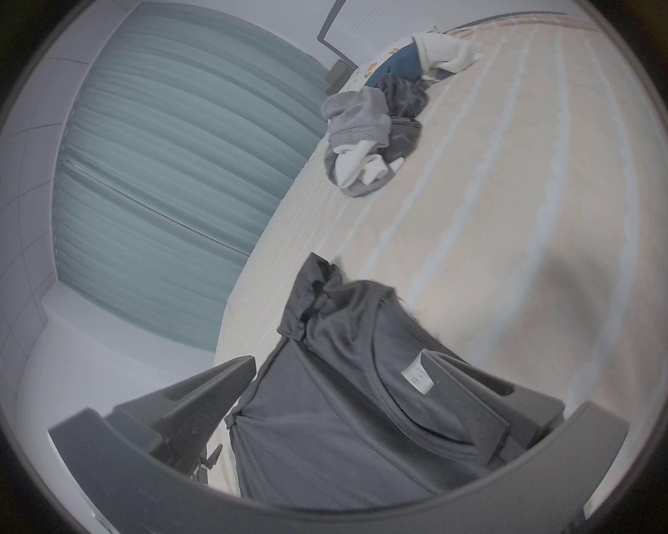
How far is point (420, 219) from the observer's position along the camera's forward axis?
19.2 centimetres

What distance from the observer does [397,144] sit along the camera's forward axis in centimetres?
23.7

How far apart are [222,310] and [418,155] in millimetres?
2195

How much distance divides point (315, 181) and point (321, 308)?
53.5 cm

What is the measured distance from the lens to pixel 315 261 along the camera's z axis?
9.56 inches

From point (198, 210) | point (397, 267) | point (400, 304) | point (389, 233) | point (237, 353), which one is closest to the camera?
point (400, 304)

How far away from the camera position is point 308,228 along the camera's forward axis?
461 millimetres

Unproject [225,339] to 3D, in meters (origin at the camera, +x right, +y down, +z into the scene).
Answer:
(-0.576, 0.389, 0.845)

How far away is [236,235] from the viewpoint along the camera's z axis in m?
1.464

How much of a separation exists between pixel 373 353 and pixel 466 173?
0.218 metres

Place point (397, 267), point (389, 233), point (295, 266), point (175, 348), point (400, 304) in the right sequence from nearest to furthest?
1. point (400, 304)
2. point (397, 267)
3. point (389, 233)
4. point (295, 266)
5. point (175, 348)

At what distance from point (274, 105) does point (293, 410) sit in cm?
168.4

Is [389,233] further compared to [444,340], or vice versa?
[389,233]

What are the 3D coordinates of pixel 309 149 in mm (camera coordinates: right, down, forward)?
(-194, -949, 1291)

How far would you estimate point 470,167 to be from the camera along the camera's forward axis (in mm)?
155

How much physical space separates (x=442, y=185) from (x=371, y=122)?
14.0 cm

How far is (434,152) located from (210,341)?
9.043ft

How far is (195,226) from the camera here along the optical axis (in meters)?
1.296

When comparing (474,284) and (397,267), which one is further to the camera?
(397,267)

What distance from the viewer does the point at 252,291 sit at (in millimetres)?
712

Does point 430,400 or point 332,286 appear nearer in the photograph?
point 430,400

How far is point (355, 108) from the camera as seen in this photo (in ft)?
0.772

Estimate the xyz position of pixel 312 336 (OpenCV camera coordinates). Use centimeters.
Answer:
(-3.0, 9.9, 24.6)
